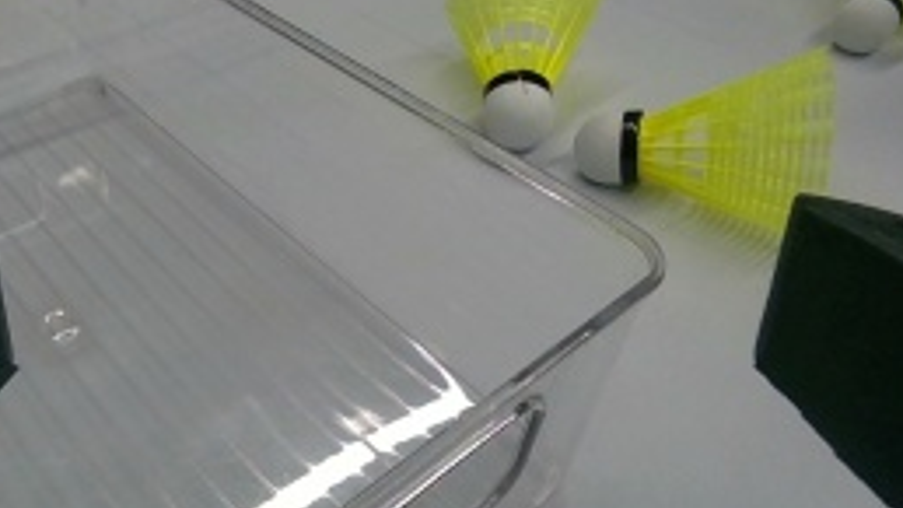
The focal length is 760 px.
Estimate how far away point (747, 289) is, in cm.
24.6
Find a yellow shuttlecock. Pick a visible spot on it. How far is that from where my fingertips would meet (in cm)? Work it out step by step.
Where the fingertips would meet: pixel (380, 233), depth ~ 10.8 cm
Yellow shuttlecock: pixel (736, 148), depth ~ 24.7 cm
Ahead = object depth - fingertip depth = 24.7 - 10.8 = 13.9 cm
Right of the fingertips ~ 12.3 cm
Down from the fingertips ~ -3.4 cm
Distance = sqrt(ahead**2 + right**2 + down**2) = sqrt(13.9**2 + 12.3**2 + (-3.4)**2) = 18.9 cm
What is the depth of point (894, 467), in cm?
7.3
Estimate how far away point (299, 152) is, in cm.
23.2
